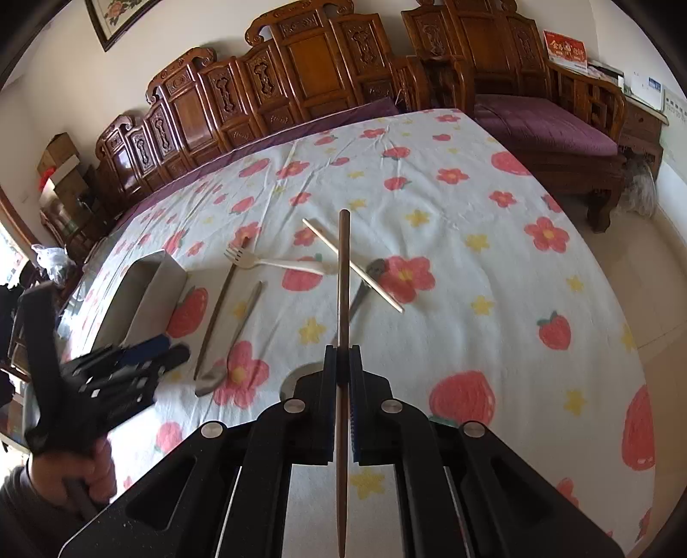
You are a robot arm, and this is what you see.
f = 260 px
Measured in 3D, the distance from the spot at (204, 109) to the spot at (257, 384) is 1438 millimetres.
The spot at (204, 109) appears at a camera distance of 1000 millimetres.
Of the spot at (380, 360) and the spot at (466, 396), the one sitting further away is the spot at (380, 360).
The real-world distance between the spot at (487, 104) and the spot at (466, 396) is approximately 994 millimetres.
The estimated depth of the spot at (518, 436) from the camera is 131 millimetres.
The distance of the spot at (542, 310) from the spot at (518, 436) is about 107 millimetres.
